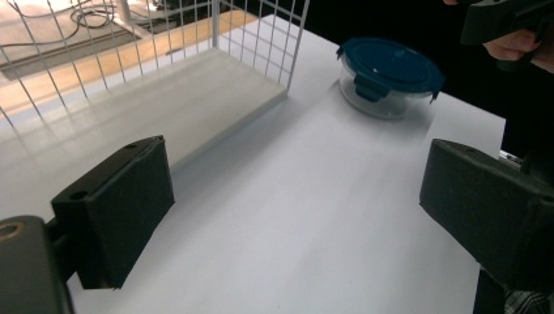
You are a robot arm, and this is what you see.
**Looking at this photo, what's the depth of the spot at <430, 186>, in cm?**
about 9.0 cm

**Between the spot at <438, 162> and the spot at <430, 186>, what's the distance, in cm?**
about 0.8 cm

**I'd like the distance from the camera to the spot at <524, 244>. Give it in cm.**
about 6.3 cm

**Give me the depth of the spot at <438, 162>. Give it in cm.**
about 8.6 cm

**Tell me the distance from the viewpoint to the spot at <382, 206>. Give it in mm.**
about 319 mm

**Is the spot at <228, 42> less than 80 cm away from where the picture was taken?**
yes

